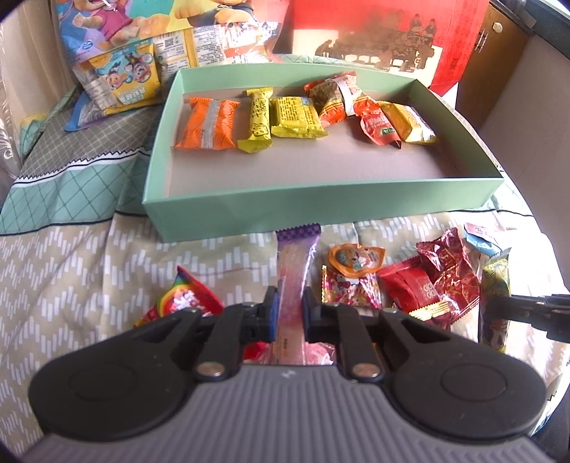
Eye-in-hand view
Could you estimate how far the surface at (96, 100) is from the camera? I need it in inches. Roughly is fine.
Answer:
Roughly 11 in.
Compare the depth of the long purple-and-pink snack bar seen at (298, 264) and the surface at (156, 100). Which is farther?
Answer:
The surface at (156, 100).
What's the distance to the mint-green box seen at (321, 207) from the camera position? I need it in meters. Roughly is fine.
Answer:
Roughly 0.22 m.
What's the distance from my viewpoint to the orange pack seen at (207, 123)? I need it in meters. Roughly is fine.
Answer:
Roughly 0.28 m.
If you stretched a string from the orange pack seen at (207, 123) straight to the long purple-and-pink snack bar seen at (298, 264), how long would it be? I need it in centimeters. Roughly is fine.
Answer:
Roughly 22 cm.
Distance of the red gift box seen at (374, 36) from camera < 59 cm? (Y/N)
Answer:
Y.
